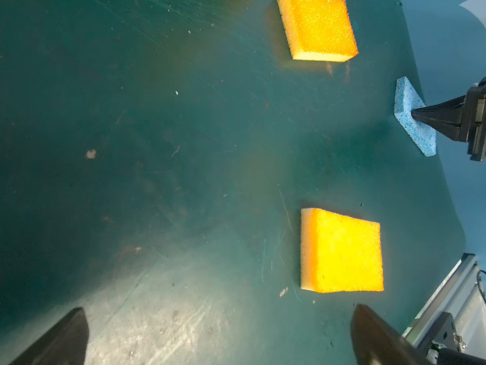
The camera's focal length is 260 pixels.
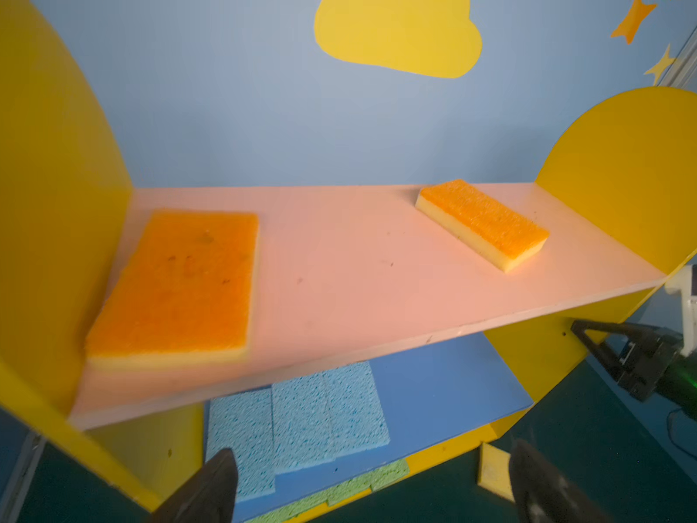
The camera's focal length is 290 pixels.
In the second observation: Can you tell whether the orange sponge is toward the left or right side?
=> left
